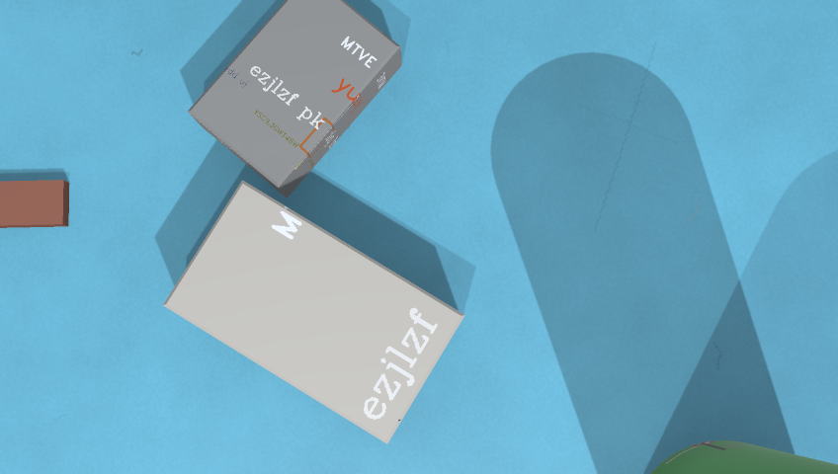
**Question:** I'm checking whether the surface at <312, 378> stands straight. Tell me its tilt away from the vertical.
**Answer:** 90 deg.

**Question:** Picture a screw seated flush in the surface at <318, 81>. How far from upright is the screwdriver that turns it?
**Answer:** 0 deg.

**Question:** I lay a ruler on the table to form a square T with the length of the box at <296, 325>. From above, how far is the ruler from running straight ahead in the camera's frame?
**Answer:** 31 deg.

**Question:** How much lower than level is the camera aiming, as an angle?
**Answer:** 83 deg.

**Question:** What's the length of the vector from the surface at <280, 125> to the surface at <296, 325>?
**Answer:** 54 millimeters.

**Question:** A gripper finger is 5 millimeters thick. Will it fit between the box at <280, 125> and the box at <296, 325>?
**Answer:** No.

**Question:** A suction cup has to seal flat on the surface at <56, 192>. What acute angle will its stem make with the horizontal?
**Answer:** 90 deg.

